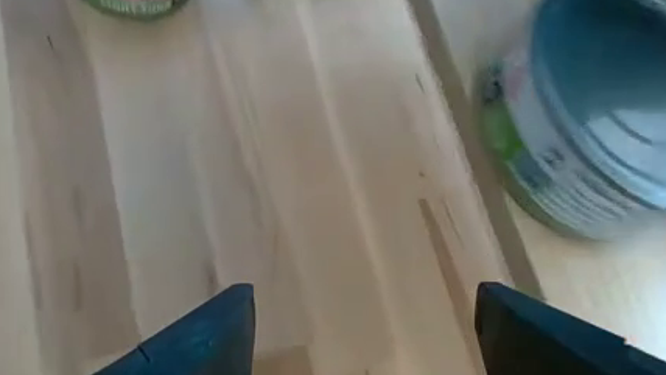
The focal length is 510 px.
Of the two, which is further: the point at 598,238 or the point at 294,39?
the point at 294,39

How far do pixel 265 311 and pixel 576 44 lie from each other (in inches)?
7.59

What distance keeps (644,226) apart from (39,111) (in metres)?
0.29

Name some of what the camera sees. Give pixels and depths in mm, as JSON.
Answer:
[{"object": "green-labelled tin", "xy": [627, 122], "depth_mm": 154}, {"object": "shelf", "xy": [660, 294], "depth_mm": 171}]

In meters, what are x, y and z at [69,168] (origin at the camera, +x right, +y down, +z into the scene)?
(-0.140, -0.010, 0.266)

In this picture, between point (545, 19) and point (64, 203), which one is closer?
point (545, 19)

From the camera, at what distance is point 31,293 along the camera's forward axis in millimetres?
238

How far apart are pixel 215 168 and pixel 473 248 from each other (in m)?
0.17

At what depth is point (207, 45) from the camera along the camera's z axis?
1.057 feet

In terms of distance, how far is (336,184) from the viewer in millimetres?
314

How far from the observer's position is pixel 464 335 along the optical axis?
0.30 meters

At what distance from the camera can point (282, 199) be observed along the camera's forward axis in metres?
0.30

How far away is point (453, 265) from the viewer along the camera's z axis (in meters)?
0.32

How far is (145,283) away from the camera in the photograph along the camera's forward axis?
25.6 cm

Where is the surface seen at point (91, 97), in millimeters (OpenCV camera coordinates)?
(-136, -51, 285)

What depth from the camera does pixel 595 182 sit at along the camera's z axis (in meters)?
0.15

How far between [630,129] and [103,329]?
0.777 feet

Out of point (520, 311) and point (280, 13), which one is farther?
point (280, 13)
